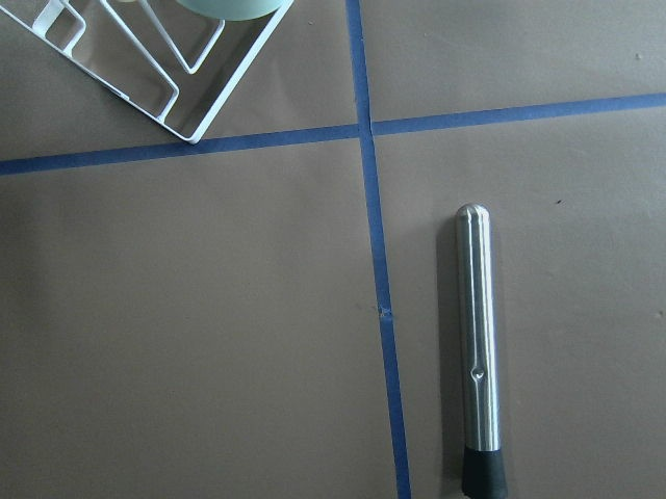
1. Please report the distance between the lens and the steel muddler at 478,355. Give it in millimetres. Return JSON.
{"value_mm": 350}
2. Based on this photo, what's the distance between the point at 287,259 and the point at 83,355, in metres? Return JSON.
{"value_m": 0.162}
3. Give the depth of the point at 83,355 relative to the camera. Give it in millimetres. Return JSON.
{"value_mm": 348}
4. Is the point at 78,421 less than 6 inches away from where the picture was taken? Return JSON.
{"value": false}
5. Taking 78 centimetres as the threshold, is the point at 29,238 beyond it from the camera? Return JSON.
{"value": false}
